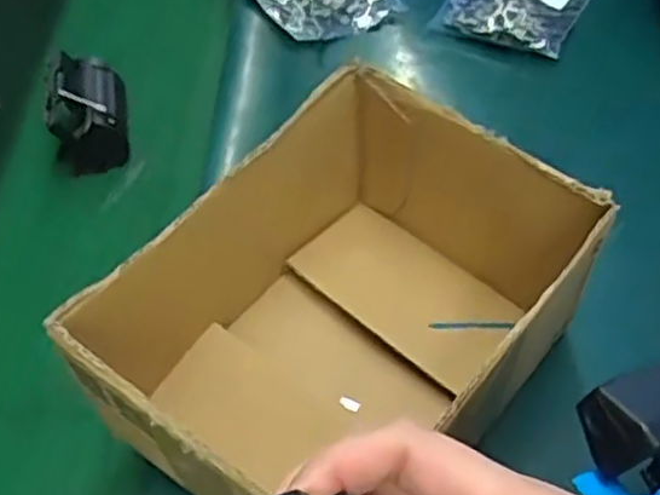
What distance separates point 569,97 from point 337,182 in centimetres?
21.3

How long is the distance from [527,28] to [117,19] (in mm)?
343

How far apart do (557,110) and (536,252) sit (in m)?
0.200

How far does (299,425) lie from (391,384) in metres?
0.051

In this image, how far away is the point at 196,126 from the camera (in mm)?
533

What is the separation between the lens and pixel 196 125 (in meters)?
0.533

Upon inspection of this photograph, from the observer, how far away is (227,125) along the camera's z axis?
525 millimetres

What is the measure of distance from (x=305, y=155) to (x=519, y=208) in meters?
0.109

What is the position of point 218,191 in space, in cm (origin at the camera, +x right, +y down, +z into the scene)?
(-4.9, -2.3, 34.9)

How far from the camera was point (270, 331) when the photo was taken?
1.321 feet

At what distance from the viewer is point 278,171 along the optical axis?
1.250ft

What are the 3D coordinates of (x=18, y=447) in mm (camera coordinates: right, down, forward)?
(-156, 102, 385)

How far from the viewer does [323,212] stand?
1.375 ft

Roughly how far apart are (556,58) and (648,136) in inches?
3.32

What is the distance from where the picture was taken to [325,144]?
1.291 feet

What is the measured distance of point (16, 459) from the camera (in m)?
0.382

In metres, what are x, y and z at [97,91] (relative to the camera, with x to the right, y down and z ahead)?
(-0.146, -0.096, 0.510)

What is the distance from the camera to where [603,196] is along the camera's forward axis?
0.328 m
